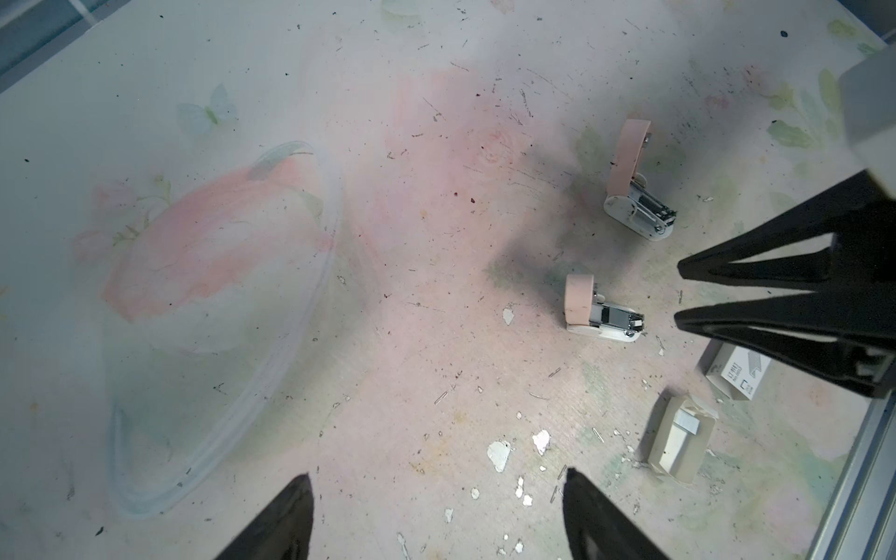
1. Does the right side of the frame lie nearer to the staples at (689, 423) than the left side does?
yes
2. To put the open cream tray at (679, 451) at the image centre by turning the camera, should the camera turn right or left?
right
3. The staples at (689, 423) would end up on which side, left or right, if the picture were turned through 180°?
left
